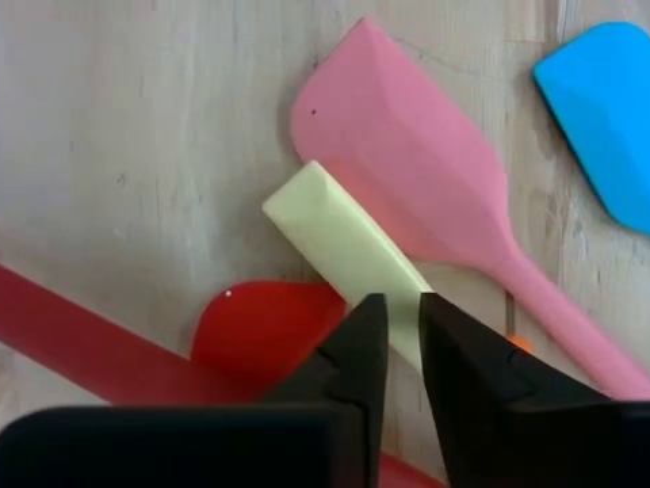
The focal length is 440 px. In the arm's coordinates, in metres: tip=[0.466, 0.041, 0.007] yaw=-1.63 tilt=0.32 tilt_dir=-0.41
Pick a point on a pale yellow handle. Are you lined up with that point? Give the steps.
Pale yellow handle: pixel (344, 232)
Spot straight below the gripper: (402, 305)
Offset right in the picture ≈ -0.016 m
Offset up in the picture ≈ 0.021 m
Picture right, in the arm's axes = (cos(yaw), sin(yaw)) = (cos(-1.63), sin(-1.63)) = (-0.059, -0.998)
Picture up, in the arm's axes = (-sin(yaw), cos(yaw)) = (0.998, -0.059)
Move = offset right · picture right + offset up · picture up = -0.016 · (-0.059, -0.998) + 0.021 · (0.998, -0.059) = (0.022, 0.015) m
Target = tip + move = (0.466, 0.041) + (0.022, 0.015) = (0.488, 0.056) m
Distance to move = √(0.022² + 0.015²) = 0.027 m
Lined up (within 0.02 m)? 0.027 ≥ 0.02, so no
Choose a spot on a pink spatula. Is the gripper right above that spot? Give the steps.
Pink spatula: pixel (412, 176)
Spot straight below the gripper: (402, 305)
Offset right in the picture ≈ 0.001 m
Offset up in the picture ≈ 0.034 m
Picture right, in the arm's axes = (cos(yaw), sin(yaw)) = (cos(-1.63), sin(-1.63)) = (-0.059, -0.998)
Picture up, in the arm's axes = (-sin(yaw), cos(yaw)) = (0.998, -0.059)
Move = offset right · picture right + offset up · picture up = 0.001 · (-0.059, -0.998) + 0.034 · (0.998, -0.059) = (0.034, -0.003) m
Target = tip + move = (0.466, 0.041) + (0.034, -0.003) = (0.500, 0.038) m
Distance to move = √(0.034² + (-0.003)²) = 0.034 m
Lined up (within 0.02 m)? 0.034 ≥ 0.02, so no
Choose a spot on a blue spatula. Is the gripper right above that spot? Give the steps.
Blue spatula: pixel (637, 149)
Spot straight below the gripper: (402, 305)
Offset right in the picture ≈ 0.067 m
Offset up in the picture ≈ 0.043 m
Picture right, in the arm's axes = (cos(yaw), sin(yaw)) = (cos(-1.63), sin(-1.63)) = (-0.059, -0.998)
Picture up, in the arm's axes = (-sin(yaw), cos(yaw)) = (0.998, -0.059)
Move = offset right · picture right + offset up · picture up = 0.067 · (-0.059, -0.998) + 0.043 · (0.998, -0.059) = (0.039, -0.069) m
Target = tip + move = (0.466, 0.041) + (0.039, -0.069) = (0.505, -0.028) m
Distance to move = √(0.039² + (-0.069)²) = 0.079 m
Lined up (within 0.02 m)? 0.079 ≥ 0.02, so no
